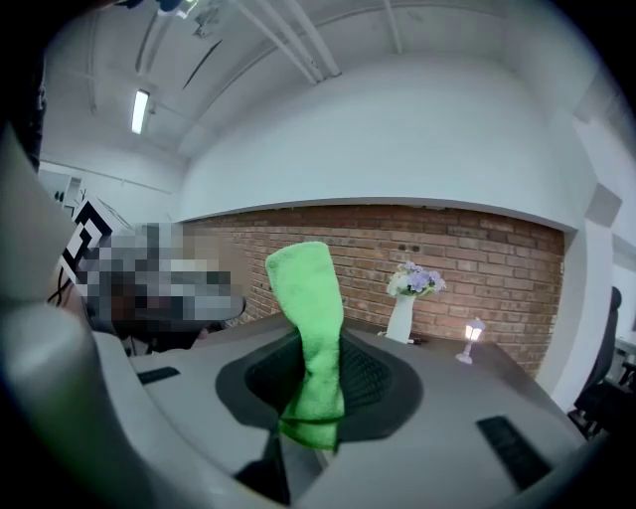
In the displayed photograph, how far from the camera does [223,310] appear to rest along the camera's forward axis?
116mm

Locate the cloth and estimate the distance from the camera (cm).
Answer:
(309, 296), 10.3 cm

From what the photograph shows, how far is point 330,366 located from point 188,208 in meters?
3.142

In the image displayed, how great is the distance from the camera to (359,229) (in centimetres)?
85.2

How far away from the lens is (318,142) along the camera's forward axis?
2.795 ft

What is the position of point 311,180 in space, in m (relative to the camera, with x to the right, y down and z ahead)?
(-0.056, -0.459, 0.864)

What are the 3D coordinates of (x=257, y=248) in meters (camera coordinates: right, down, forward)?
(-0.547, -0.061, 1.248)

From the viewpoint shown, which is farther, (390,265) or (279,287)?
(390,265)

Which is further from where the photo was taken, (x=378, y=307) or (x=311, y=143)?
(x=311, y=143)

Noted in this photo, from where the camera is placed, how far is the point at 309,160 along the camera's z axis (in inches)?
34.57

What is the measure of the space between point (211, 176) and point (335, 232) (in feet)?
6.324

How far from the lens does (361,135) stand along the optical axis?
726 millimetres

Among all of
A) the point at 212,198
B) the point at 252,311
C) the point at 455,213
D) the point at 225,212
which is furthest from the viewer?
the point at 212,198

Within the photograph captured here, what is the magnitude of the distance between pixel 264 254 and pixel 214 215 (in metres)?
1.057

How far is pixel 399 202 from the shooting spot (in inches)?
26.96

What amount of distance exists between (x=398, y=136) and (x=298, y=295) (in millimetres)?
957

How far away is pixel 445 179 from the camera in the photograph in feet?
1.738

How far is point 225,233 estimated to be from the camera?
1558 mm
